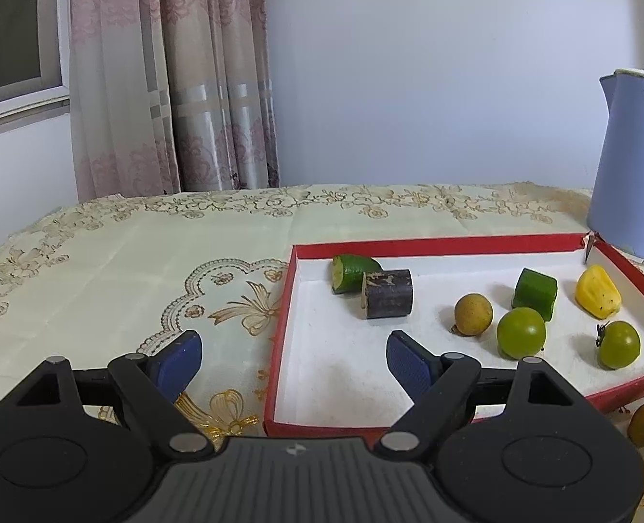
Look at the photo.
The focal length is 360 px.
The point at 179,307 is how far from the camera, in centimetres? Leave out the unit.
28.7
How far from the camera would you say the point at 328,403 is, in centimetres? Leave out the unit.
19.8
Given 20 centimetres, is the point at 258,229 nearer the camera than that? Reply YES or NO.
NO.
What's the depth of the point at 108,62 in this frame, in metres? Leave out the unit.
0.592
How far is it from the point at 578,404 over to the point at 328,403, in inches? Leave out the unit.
6.0
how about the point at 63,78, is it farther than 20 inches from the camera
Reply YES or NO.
YES.
